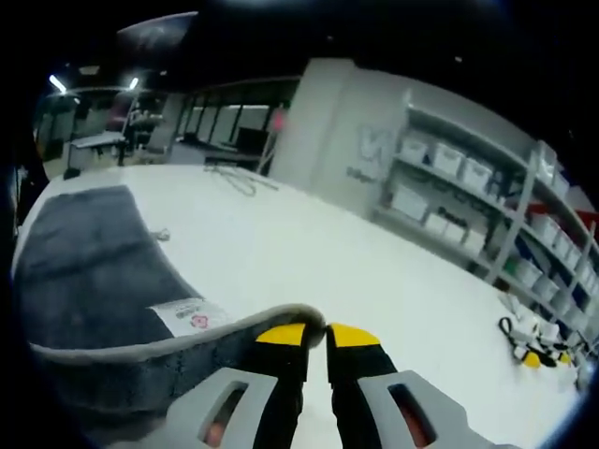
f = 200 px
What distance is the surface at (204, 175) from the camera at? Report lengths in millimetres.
755 millimetres

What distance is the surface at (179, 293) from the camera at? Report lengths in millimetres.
189 millimetres

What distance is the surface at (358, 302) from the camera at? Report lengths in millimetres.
301 millimetres

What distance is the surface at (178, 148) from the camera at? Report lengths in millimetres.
2234 millimetres

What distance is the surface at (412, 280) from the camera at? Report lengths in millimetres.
438 millimetres

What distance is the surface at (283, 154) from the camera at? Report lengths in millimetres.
2715 millimetres

